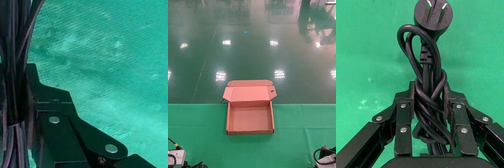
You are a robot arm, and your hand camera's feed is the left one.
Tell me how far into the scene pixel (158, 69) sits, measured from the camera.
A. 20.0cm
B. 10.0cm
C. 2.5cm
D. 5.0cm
A. 20.0cm
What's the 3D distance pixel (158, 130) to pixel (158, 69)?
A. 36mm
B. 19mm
A. 36mm
